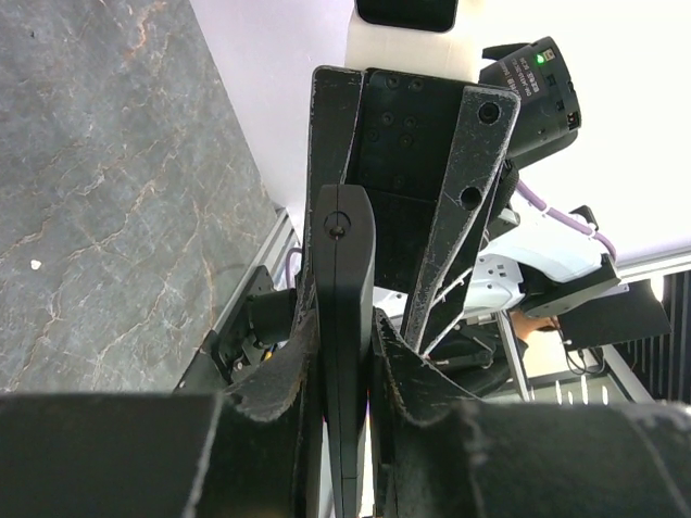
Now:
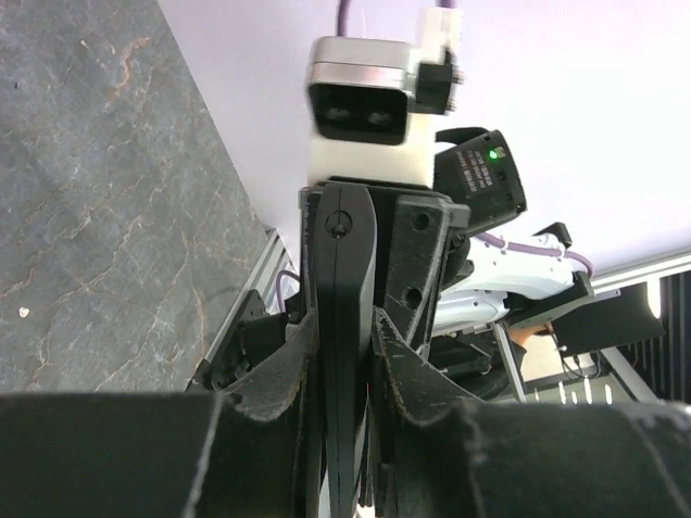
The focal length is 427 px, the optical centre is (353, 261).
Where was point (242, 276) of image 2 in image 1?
[251, 251]
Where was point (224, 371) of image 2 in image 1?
[231, 343]
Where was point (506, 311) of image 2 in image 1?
[521, 296]
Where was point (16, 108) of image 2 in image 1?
[32, 57]
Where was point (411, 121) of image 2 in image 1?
moved
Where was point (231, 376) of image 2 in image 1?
[239, 348]
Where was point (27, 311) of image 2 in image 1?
[39, 263]
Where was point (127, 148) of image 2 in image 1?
[142, 111]
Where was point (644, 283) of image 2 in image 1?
[649, 280]
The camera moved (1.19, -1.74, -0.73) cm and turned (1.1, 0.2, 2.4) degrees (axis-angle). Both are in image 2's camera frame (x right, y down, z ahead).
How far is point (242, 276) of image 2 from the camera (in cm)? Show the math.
In image 1: (251, 251)
Lens distortion: small
Without the rotation = (251, 251) rotated by (-1.1, -0.2, -2.4) degrees = (249, 264)
Shift in y = 264 − 276 = -12 px
Pixels from centre = 264 − 261 = 3 px
Depth = (focal length × move down − pixels from centre × move ahead) ÷ shift = (427 × (-1.74) − 3 × (-0.73)) ÷ (-12) = (-742.98 − (-2.19)) ÷ (-12) = -740.79 ÷ (-12) = 61.7 cm
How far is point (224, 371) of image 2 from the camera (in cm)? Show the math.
In image 1: (231, 343)
Lens distortion: small
Without the rotation = (231, 343) rotated by (-1.1, -0.2, -2.4) degrees = (233, 357)
Shift in y = 357 − 371 = -14 px
Pixels from centre = 357 − 261 = 96 px
Depth = (focal length × move down − pixels from centre × move ahead) ÷ shift = (427 × (-1.74) − 96 × (-0.73)) ÷ (-14) = (-742.98 − (-70.08)) ÷ (-14) = -672.9 ÷ (-14) = 48.1 cm
